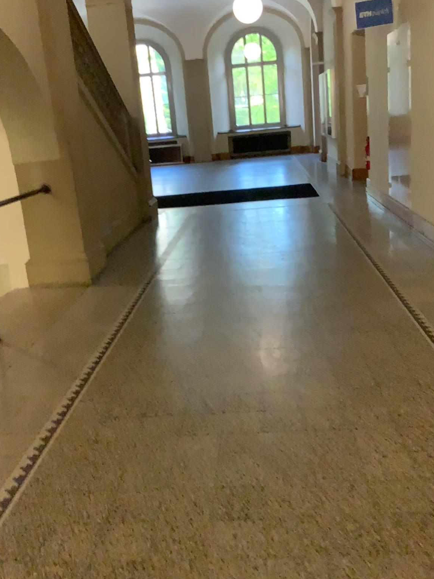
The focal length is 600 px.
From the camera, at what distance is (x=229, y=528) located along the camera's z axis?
2.22 m

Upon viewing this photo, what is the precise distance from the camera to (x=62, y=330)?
14.6 ft

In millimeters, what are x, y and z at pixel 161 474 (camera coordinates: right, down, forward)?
(-231, 774, 2579)

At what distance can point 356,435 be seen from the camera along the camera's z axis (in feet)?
8.96

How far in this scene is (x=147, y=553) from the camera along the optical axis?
2.13 m

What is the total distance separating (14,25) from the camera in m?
4.60

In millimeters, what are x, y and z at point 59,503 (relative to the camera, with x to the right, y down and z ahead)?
(-620, 842, 2441)

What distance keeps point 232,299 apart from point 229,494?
245cm

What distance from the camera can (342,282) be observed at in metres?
4.87

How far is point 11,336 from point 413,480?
3.07 metres

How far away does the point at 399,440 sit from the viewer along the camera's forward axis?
2649 mm

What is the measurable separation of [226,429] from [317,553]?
91 centimetres

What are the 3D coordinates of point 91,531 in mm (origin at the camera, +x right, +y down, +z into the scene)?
(-461, 883, 2266)

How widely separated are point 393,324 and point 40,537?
8.35ft

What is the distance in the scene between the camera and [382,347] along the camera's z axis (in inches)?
143

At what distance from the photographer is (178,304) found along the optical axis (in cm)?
475

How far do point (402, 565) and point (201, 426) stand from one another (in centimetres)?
119

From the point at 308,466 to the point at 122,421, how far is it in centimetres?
99
